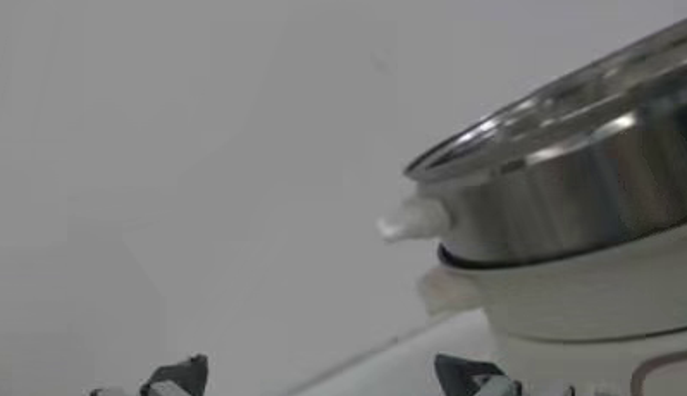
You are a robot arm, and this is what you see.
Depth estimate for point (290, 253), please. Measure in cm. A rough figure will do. Close to 71 centimetres.
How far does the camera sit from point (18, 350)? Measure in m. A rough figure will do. It's 0.68 metres away.
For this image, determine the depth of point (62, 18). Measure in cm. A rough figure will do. Its depth is about 66 centimetres.
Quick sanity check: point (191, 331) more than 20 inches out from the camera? Yep
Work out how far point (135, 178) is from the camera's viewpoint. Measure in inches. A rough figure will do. 27 inches or so.
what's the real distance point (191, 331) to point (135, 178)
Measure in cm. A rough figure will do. Best guess: 21 centimetres.
